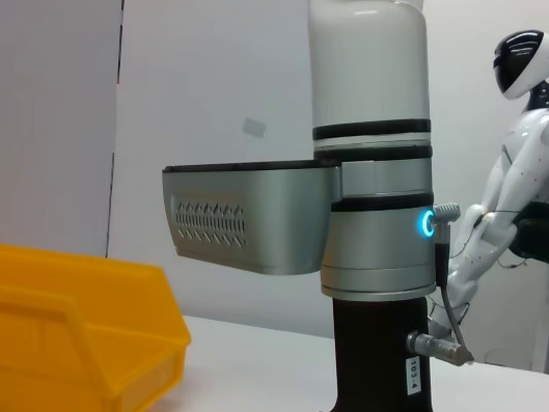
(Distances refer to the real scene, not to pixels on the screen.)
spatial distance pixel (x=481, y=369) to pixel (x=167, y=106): 53.1 cm.
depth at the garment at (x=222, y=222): No garment visible.
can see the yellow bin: Yep.
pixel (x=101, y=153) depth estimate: 86.9 cm.
